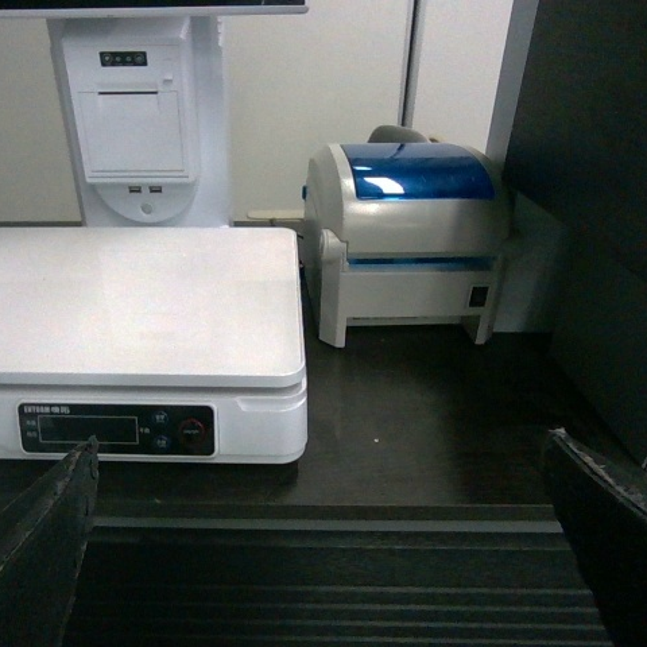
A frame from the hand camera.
Question: Tell me how far the end effector's fingertips are from the white printer @ (405, 219).
Answer: Approximately 0.416 m.

